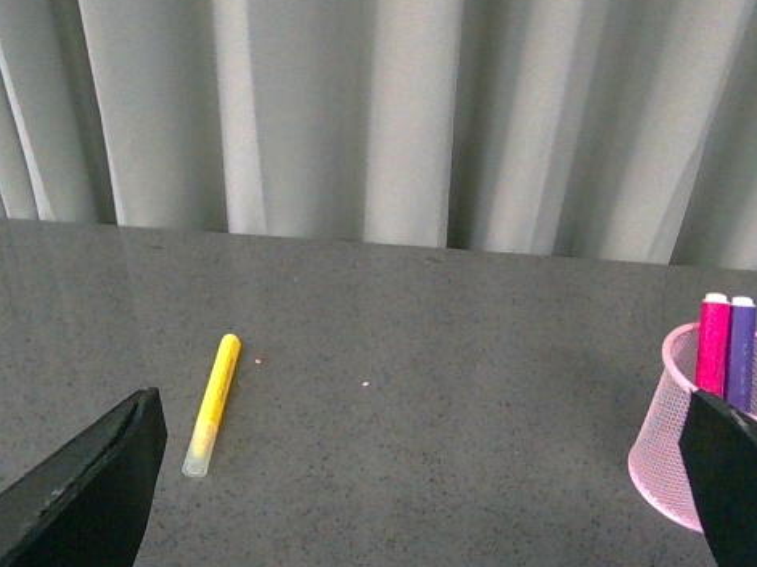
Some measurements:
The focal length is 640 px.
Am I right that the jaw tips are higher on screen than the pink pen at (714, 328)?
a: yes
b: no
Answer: b
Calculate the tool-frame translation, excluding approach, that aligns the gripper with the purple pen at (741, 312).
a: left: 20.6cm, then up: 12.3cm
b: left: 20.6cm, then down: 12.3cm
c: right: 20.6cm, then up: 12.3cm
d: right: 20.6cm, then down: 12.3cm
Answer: d
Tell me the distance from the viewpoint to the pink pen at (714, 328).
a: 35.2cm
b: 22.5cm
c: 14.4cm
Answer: a
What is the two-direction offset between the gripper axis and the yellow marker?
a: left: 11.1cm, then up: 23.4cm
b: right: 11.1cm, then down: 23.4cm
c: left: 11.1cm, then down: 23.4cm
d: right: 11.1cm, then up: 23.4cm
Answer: c
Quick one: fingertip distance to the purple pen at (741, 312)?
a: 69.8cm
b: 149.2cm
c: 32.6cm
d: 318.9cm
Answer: c
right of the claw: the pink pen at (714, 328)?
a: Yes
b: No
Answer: a
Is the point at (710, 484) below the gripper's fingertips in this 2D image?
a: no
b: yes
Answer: b
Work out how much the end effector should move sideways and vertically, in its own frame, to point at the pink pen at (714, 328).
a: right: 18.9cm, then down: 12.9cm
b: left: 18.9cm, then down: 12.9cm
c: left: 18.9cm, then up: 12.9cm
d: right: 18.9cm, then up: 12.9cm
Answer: a
